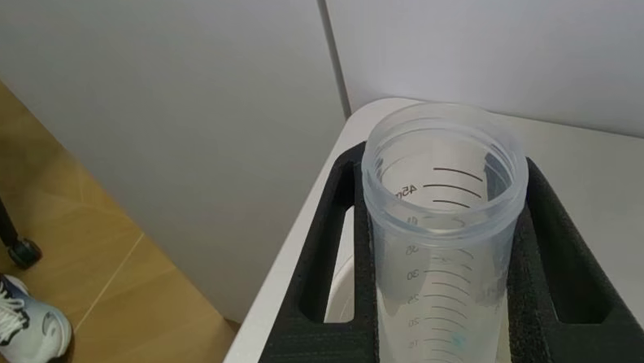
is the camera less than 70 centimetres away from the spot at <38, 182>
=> no
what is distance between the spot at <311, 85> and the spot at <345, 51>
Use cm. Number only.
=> 4.9
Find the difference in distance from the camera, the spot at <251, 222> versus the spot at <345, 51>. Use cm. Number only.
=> 33.1
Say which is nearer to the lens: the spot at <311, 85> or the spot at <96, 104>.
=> spot at <311, 85>
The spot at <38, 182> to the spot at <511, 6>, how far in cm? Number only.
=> 155.6
